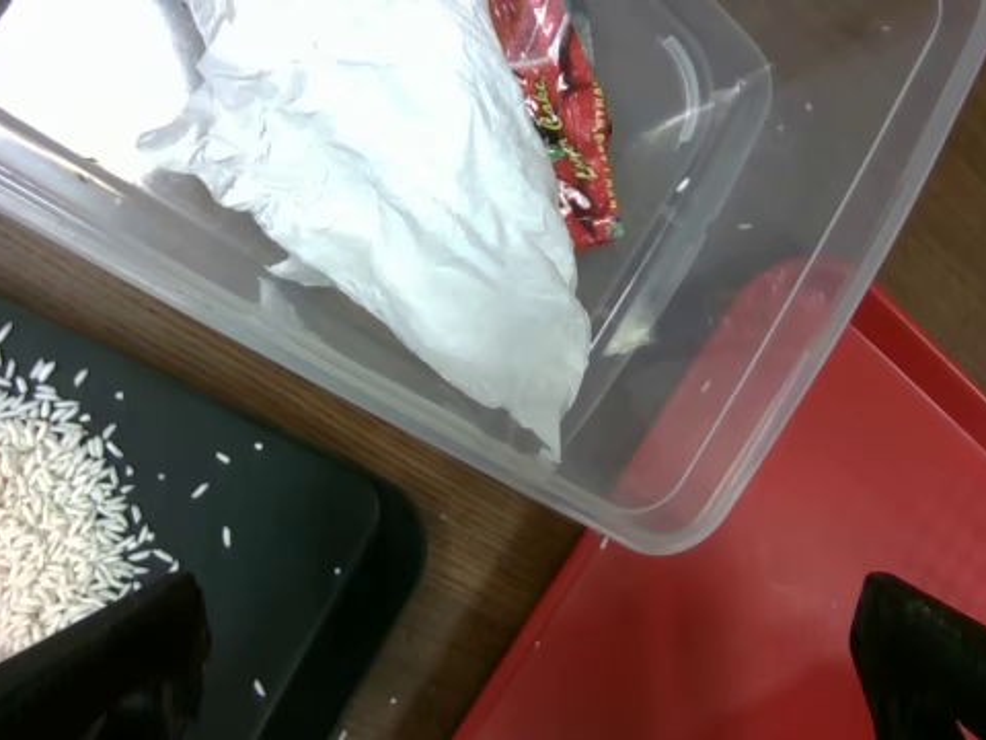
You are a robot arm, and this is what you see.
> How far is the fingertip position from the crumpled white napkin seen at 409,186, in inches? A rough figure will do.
Around 5 in, I'd say.
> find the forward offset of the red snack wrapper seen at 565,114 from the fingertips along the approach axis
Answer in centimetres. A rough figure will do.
17 cm or so.
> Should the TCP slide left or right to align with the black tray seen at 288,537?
Looks like left.
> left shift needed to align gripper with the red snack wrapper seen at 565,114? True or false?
false
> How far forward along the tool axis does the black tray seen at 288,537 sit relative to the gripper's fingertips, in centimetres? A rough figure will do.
Approximately 11 cm.
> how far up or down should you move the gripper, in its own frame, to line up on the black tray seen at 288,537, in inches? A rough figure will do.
Go 3 in down.
